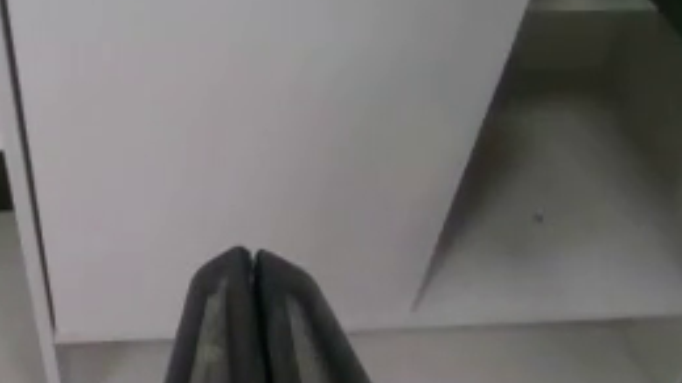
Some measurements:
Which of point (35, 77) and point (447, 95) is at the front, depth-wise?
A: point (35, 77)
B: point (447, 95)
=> A: point (35, 77)
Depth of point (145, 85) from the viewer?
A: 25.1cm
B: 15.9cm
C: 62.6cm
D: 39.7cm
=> D: 39.7cm
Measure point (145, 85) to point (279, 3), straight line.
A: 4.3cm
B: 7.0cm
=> B: 7.0cm
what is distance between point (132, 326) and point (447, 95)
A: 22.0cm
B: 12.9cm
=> A: 22.0cm
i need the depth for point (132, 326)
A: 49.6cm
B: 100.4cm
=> A: 49.6cm
